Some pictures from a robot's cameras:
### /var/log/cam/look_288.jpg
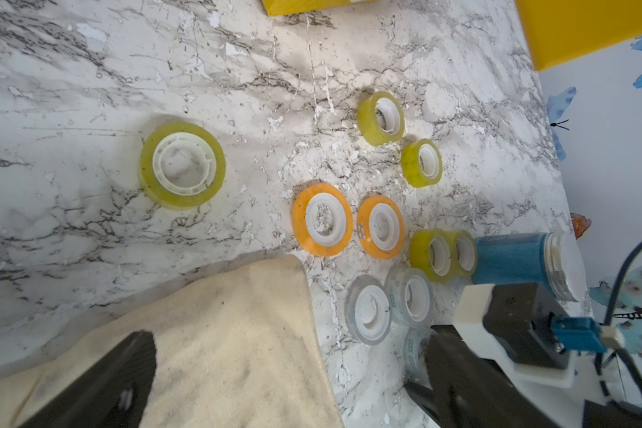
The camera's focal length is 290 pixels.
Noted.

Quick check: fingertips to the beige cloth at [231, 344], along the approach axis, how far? Roughly 0.054m
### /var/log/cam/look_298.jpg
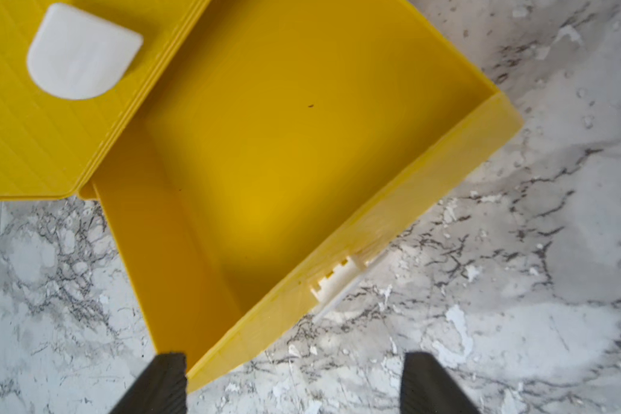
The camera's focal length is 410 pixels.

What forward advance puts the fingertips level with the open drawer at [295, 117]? Roughly 0.147m
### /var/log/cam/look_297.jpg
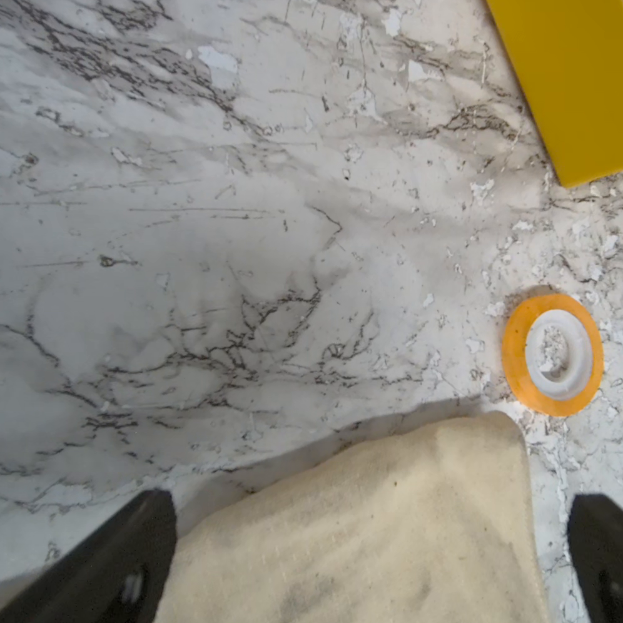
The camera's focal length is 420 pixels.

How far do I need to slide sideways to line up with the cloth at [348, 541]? Left 0.008m
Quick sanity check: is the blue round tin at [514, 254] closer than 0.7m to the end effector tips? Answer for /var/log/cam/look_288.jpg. Yes
